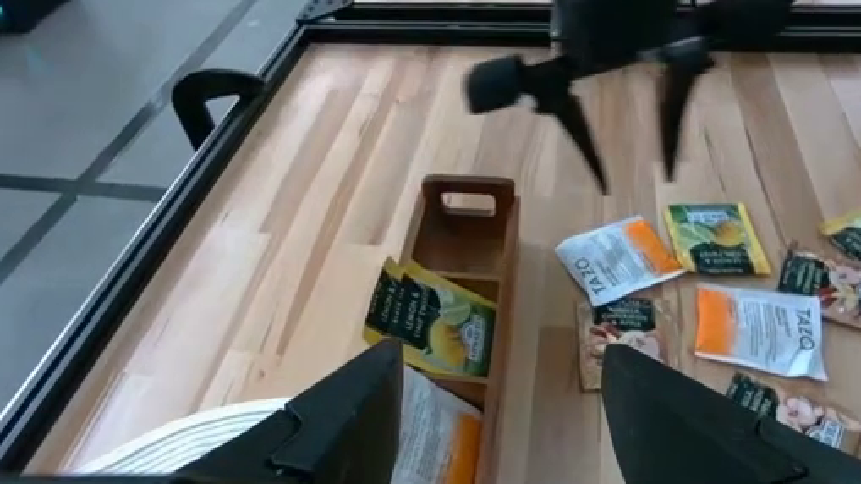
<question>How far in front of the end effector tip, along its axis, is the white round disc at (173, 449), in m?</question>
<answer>About 0.192m along the axis.</answer>
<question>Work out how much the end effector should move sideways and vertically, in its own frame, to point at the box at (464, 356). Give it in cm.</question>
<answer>You'd move 1.1cm to the left and 10.7cm down.</answer>
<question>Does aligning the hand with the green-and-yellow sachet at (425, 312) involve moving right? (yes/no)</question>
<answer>no</answer>
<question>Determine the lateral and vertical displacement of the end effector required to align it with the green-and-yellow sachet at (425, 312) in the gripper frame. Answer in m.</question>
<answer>Shift 0.035m to the left and 0.082m down.</answer>
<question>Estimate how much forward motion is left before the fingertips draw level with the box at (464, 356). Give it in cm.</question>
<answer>Close to 20.4cm.</answer>
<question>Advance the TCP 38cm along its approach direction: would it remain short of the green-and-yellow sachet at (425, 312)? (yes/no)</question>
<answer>no</answer>
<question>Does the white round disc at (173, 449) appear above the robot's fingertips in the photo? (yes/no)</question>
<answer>No.</answer>
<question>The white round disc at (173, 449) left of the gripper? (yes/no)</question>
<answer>yes</answer>
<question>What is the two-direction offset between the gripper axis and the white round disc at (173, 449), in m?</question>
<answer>Move 0.197m to the left and 0.168m down.</answer>
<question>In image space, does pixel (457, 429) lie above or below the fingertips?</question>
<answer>In the frame, pixel (457, 429) is below the fingertips.</answer>
